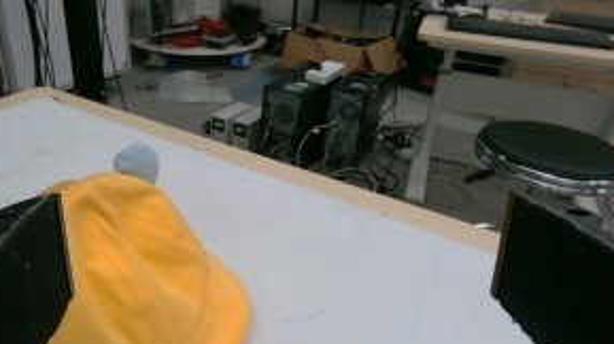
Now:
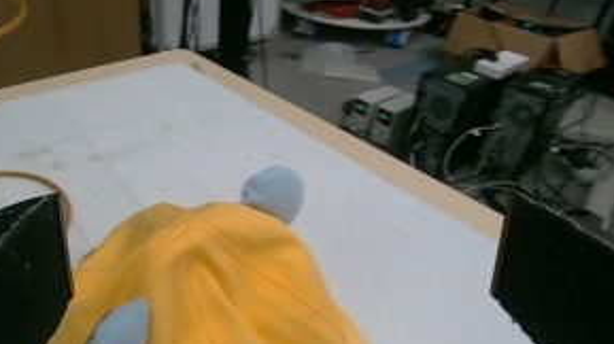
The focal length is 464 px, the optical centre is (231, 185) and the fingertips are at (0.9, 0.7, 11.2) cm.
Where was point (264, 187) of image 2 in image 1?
[129, 158]
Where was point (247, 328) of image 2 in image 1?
[132, 250]
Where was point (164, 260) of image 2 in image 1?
[65, 208]
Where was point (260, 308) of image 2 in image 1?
[139, 238]
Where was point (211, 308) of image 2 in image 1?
[104, 238]
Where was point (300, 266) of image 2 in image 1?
[162, 206]
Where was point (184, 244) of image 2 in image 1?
[77, 196]
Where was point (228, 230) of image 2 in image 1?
[107, 186]
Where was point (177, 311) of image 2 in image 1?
[80, 243]
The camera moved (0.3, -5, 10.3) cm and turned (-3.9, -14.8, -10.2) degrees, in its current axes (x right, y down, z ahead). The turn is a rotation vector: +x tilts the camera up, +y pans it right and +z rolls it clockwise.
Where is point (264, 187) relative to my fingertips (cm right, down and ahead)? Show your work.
In image 1: (129, 158)
Lens distortion: small
Without the rotation = (129, 158) rotated by (3.9, 14.8, 10.2) degrees = (259, 120)
Disparity in y = 120 - 187 = -67 px
Pixels from centre = 120 - 185 = -65 px
Depth = (focal length * move down - pixels from centre * move ahead) / disparity = (464 * (-5) - (-65) * 10.3) / (-67) = (-2320 - (-669.5)) / (-67) = -1650.5 / (-67) = 24.6 cm
Right of the camera = (x - centre x) * depth / focal length = (264 - 231) * 24.6 / 464 = 1.7 cm
Down from the camera = (y - centre y) * depth / focal length = (187 - 185) * 24.6 / 464 = 0.1 cm
Offset = (right, down, depth) - fingertips = (1.7, 0.1, 24.6) - (0.9, 0.7, 11.2) = (0.8, -0.6, 13.4) cm
Between the fingers? no
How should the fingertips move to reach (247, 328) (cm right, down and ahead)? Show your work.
In image 1: (132, 250)
Lens distortion: small
Without the rotation = (132, 250) rotated by (3.9, 14.8, 10.2) degrees = (246, 209)
Disparity in y = 209 - 328 = -119 px
Pixels from centre = 209 - 185 = 24 px
Depth = (focal length * move down - pixels from centre * move ahead) / disparity = (464 * (-5) - 24 * 10.3) / (-119) = (-2320 - 247.2) / (-119) = -2567.2 / (-119) = 21.6 cm
Right of the camera = (x - centre x) * depth / focal length = (247 - 231) * 21.6 / 464 = 0.7 cm
Down from the camera = (y - centre y) * depth / focal length = (328 - 185) * 21.6 / 464 = 6.7 cm
Offset = (right, down, depth) - fingertips = (0.7, 6.7, 21.6) - (0.9, 0.7, 11.2) = (-0.2, 6.0, 10.4) cm
Between the fingers? no
